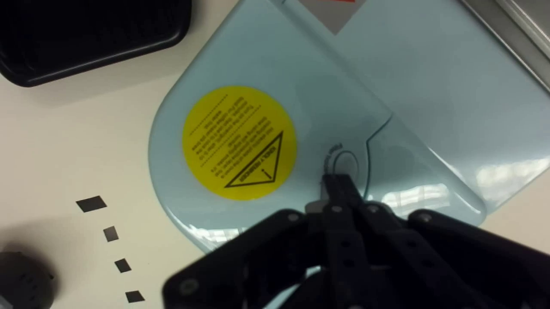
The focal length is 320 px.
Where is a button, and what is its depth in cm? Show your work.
Position in the image: (346, 165)
Edges: (335, 159), (358, 169)
Size in pixels = √((358 − 335)² + (169 − 159)²) = 25 px
Physical size ≈ 1.4 cm
Distance from the camera = focal length × physical size / size in pixels = 320 × 1.4 / 25 = 17.9 cm
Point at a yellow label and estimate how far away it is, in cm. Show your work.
Position in the image: (239, 135)
Edges: (182, 143), (296, 143)
Size in pixels = 296 − 182 = 114 px
Physical size ≈ 6.6 cm
Distance from the camera = focal length × physical size / size in pixels = 320 × 6.6 / 114 = 18.5 cm
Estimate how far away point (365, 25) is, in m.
0.162
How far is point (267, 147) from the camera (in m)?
0.177
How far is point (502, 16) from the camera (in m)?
0.153
